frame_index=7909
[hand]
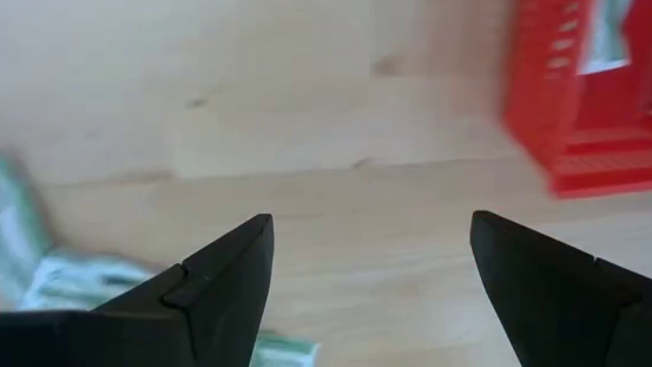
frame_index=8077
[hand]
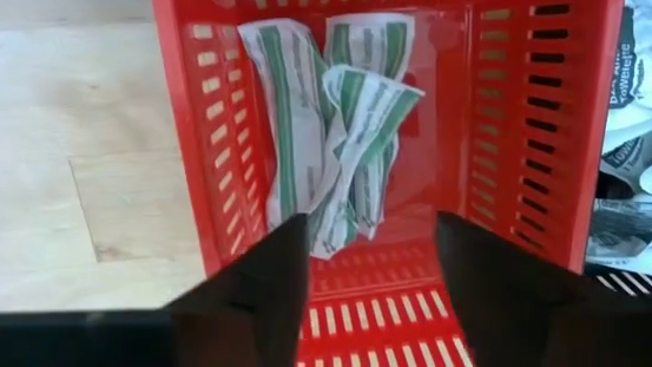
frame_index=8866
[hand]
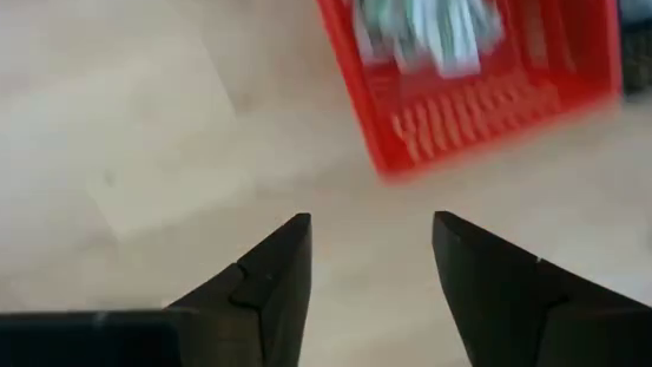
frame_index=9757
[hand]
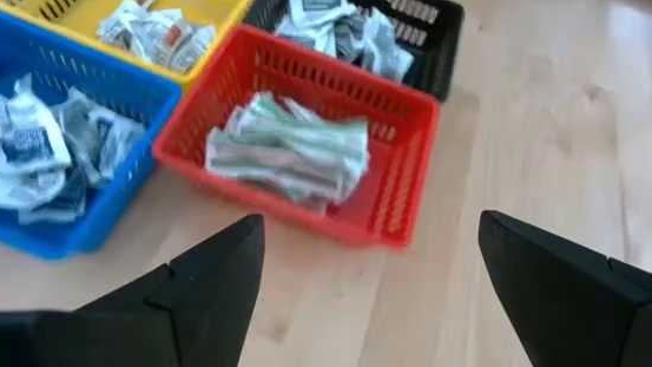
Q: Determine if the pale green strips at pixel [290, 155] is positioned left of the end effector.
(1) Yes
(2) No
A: (1)
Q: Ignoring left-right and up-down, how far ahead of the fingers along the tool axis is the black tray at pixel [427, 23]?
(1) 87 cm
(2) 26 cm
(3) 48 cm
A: (2)
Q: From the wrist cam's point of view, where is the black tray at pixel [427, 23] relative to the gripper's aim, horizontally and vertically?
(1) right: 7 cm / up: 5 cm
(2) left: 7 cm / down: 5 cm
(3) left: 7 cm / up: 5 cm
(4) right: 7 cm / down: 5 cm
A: (1)
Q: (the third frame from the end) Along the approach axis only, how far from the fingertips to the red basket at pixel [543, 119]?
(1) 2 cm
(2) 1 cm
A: (1)
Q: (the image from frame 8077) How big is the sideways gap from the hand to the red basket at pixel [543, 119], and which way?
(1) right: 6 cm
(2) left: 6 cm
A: (1)
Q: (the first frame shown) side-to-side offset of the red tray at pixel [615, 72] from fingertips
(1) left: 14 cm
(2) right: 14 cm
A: (2)
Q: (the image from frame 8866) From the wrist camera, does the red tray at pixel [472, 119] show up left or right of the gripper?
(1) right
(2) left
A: (1)
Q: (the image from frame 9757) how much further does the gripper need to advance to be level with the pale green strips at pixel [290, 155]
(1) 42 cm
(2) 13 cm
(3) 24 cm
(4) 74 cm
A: (2)
